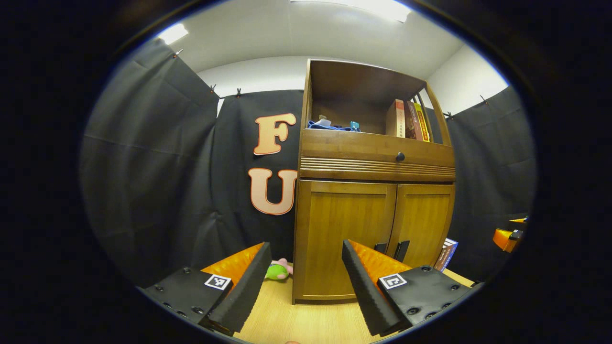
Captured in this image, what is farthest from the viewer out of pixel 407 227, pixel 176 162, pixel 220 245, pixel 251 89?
pixel 251 89

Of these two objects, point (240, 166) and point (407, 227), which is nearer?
point (407, 227)

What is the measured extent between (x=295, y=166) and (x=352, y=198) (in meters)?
0.583

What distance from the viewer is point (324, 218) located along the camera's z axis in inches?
15.70

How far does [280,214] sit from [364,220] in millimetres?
646

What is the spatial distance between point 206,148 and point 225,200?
1.473 feet

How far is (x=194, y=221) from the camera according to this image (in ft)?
2.421

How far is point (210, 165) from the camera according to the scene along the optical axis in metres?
0.953

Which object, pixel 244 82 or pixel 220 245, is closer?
pixel 220 245

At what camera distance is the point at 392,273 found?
0.241ft

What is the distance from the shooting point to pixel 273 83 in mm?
1150

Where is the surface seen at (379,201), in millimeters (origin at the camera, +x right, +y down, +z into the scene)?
(209, 90, 386)

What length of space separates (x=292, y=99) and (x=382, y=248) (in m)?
1.192

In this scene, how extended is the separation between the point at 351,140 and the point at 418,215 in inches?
13.12

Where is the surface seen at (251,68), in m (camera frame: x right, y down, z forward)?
(-0.574, -1.272, 1.179)

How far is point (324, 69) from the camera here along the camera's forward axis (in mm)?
572

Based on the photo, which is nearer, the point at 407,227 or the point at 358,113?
the point at 407,227

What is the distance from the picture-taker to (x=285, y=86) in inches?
44.76

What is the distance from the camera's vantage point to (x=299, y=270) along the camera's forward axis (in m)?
0.396

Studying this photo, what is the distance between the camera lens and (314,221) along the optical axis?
40.0cm

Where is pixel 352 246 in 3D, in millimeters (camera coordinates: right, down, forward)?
(48, 85, 135)

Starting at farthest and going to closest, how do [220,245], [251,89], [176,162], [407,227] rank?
1. [251,89]
2. [220,245]
3. [176,162]
4. [407,227]

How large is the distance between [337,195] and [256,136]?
81.4cm
